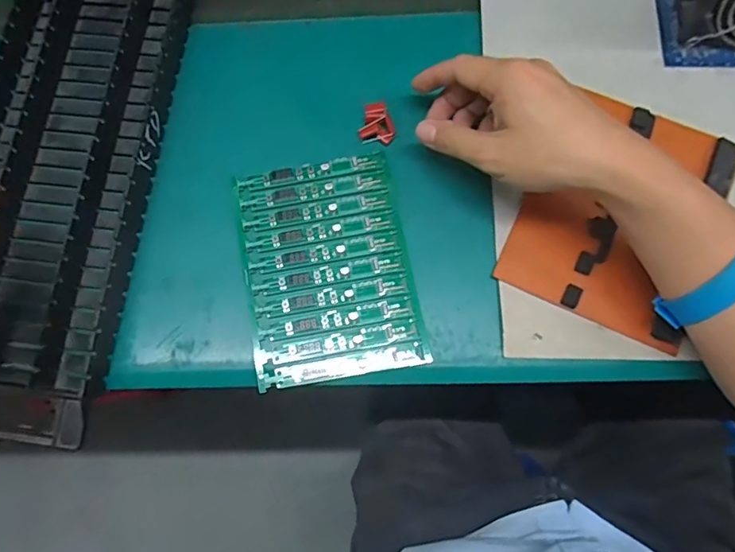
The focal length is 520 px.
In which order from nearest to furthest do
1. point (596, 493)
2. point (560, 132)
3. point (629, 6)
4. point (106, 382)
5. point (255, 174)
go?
point (560, 132) → point (106, 382) → point (255, 174) → point (629, 6) → point (596, 493)

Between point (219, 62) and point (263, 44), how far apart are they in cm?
4.1

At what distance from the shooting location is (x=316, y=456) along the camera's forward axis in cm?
102.2

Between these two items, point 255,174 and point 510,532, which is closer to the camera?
point 255,174

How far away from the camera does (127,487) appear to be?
3.310 ft

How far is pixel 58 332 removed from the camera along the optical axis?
35.7 centimetres

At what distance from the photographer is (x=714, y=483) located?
1.826ft

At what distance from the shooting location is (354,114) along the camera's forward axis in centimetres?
41.6

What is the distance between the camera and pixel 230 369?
1.185 feet

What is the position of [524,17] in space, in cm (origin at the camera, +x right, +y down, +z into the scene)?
(12.6, -20.9, 43.1)

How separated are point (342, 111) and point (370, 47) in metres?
0.06

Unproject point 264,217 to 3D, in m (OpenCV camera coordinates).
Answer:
(-0.079, -0.044, 0.386)

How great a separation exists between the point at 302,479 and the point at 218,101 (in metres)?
0.83

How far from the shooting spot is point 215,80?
42.1 centimetres

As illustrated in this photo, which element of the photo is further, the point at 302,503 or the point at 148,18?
the point at 302,503

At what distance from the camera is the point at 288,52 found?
43.3 centimetres

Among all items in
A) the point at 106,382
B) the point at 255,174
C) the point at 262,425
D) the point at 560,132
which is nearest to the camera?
the point at 560,132

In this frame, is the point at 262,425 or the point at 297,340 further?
the point at 262,425

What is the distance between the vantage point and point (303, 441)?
102.3cm

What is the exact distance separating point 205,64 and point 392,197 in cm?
19.6

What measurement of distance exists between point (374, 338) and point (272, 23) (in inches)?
11.19

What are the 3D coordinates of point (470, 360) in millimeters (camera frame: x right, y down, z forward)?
(71, 59, 367)

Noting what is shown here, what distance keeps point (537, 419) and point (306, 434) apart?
0.54 m
